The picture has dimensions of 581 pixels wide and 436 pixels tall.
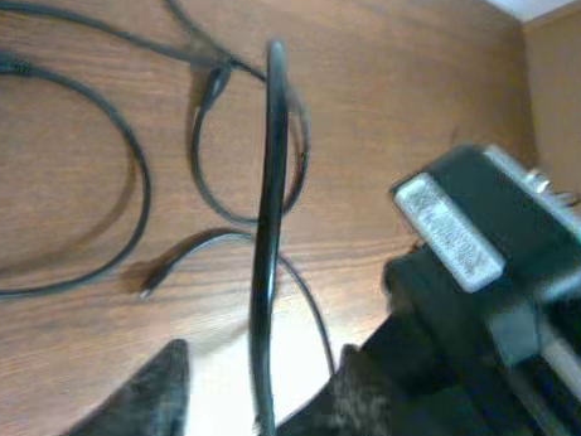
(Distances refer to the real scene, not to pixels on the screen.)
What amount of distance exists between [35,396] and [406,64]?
53.8cm

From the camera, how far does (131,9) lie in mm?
312

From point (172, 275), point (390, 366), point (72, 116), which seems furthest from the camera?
point (172, 275)

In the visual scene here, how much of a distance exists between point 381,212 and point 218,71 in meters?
0.24

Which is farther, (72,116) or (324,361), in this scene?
(324,361)

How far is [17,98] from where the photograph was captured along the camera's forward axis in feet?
0.84

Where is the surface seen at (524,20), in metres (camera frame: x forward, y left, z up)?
(0.836, -0.468, 0.395)

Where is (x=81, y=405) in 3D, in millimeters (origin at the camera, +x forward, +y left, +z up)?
(264, 140, -125)

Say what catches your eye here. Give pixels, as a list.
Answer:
- cables [274,180]

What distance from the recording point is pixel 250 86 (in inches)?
14.88

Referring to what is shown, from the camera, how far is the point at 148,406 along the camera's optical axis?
63 mm

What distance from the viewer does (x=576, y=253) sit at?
0.275ft

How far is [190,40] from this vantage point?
0.34m

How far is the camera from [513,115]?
0.76 m

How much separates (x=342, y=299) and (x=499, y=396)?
31.4 cm

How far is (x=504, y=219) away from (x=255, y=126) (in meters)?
0.31

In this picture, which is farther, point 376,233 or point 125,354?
point 376,233

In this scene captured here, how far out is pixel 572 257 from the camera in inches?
3.31
